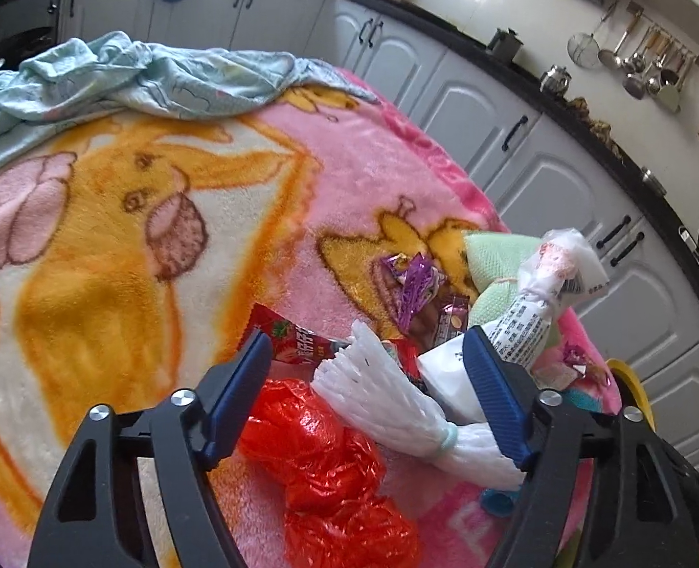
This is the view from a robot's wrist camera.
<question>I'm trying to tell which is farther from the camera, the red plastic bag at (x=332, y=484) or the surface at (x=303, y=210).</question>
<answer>The surface at (x=303, y=210).</answer>
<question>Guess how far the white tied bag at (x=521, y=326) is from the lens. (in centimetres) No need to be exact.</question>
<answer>17 centimetres.</answer>
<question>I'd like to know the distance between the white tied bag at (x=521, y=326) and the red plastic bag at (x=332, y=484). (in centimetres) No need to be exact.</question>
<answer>14 centimetres.</answer>
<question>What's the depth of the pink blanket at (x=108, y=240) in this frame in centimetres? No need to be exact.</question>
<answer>17 centimetres.</answer>
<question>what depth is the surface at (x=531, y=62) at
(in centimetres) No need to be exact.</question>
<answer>98 centimetres.</answer>
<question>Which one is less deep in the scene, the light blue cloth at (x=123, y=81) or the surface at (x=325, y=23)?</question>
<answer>The light blue cloth at (x=123, y=81).</answer>
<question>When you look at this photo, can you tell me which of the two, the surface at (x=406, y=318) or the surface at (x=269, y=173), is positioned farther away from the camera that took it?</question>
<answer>The surface at (x=269, y=173).</answer>
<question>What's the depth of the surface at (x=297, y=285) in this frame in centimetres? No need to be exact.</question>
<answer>22 centimetres.</answer>
